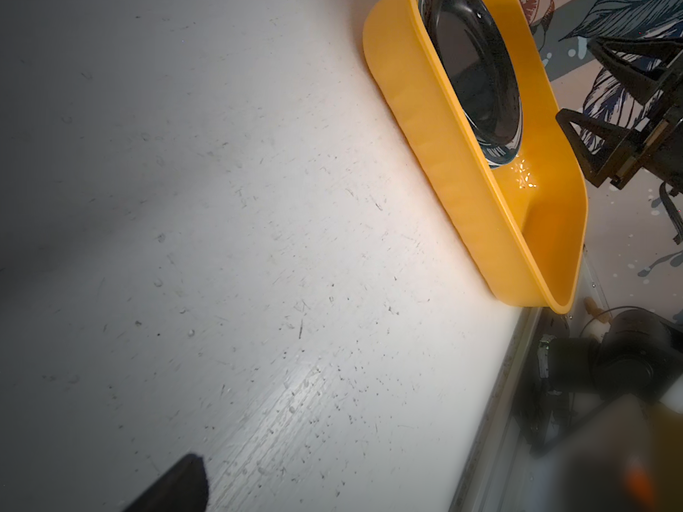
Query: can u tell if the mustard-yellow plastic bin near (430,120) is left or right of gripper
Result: right
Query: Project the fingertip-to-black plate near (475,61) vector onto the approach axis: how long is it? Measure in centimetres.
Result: about 36.6 centimeters
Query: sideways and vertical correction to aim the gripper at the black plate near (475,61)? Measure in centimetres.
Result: right by 9.8 centimeters / up by 8.1 centimeters
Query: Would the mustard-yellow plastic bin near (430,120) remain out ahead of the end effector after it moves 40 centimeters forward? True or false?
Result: false
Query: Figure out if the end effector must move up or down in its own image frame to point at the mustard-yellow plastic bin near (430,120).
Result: up
